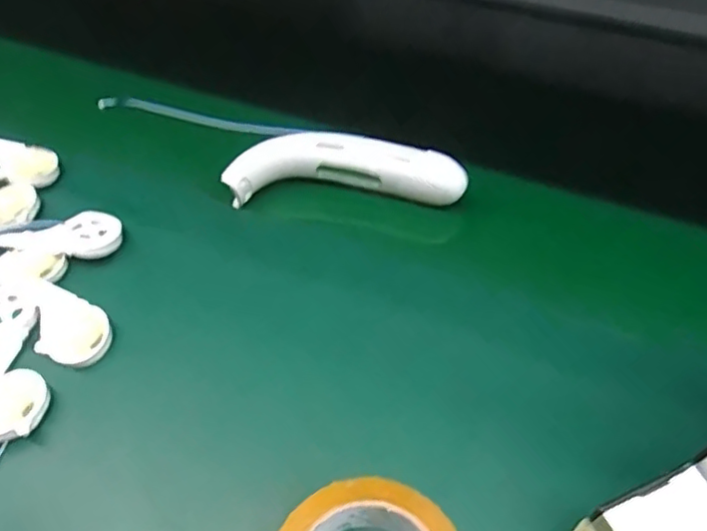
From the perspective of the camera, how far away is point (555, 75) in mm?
1372

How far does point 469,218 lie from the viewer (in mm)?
540

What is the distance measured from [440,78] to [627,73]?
1.316 feet

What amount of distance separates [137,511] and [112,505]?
0.017m

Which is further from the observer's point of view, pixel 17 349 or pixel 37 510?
pixel 17 349

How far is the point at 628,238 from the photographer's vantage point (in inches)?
19.66

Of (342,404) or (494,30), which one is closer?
(342,404)

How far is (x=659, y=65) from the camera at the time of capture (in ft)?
4.221

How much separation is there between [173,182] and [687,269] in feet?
1.412

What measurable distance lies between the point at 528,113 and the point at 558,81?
0.097 m

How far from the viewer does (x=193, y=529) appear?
1.223ft

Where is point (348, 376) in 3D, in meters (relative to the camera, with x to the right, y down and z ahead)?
(-0.004, 0.080, 0.439)

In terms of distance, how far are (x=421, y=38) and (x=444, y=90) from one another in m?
0.133

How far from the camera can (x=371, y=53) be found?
1.417 m

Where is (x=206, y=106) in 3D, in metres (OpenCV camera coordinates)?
(-0.155, -0.168, 0.635)

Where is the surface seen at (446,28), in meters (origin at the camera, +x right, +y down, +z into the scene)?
(0.205, -0.524, 1.352)

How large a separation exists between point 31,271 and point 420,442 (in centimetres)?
32.3

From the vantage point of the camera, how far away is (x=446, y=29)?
135.2 cm

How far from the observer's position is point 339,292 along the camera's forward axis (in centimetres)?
48.1

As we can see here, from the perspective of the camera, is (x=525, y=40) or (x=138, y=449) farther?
(x=525, y=40)

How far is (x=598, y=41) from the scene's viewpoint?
131.3 cm

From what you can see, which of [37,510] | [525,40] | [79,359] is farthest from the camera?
[525,40]

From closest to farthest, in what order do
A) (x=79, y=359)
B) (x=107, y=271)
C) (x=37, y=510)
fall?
(x=37, y=510)
(x=79, y=359)
(x=107, y=271)
